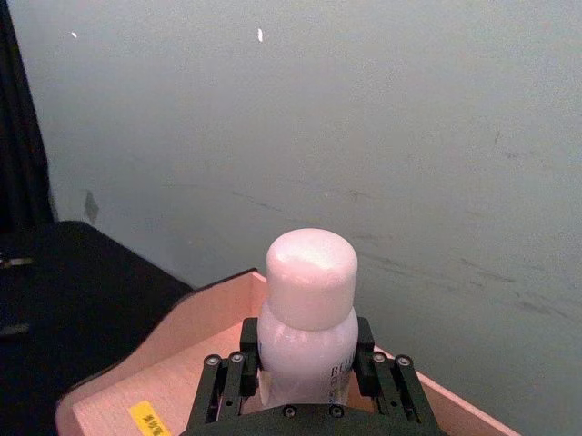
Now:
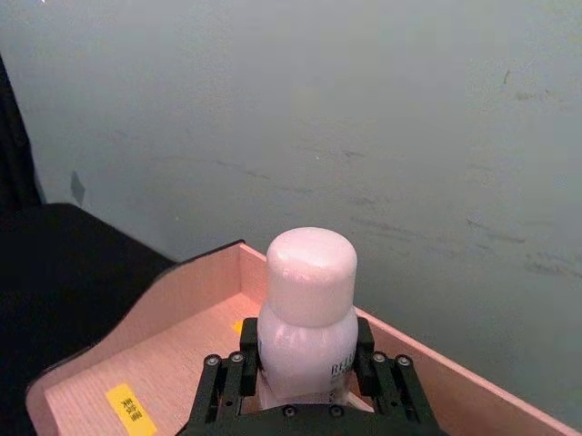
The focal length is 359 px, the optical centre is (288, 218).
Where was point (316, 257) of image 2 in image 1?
moved
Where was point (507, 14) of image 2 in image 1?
[497, 86]
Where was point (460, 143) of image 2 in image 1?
[456, 191]
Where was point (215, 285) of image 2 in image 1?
[229, 310]
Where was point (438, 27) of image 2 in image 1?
[438, 90]
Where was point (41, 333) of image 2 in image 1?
[57, 349]
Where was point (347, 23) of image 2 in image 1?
[358, 80]
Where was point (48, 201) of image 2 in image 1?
[61, 218]
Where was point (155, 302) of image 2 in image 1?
[174, 325]
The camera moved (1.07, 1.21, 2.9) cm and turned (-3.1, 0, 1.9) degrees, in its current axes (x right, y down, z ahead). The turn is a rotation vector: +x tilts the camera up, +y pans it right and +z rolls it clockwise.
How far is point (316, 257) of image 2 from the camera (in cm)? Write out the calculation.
Match in image 1: it moved, so can't triangulate
Estimated depth ≈ 12.5 cm
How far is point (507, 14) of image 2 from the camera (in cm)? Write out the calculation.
Match in image 1: (497, 86)
Lens distortion: small
With the camera's turn undone = (497, 86) rotated by (3.1, 0, -1.9) degrees = (497, 56)
Disparity in y = 56 - 14 = 42 px
Pixels from centre = 56 - 218 = -162 px
Depth = (focal length · move down - pixels from centre · move ahead) / disparity = (359 · 1.21 - (-162) · 2.9) / 42 = (434.39 - (-469.8)) / 42 = 904.19 / 42 = 21.5 cm
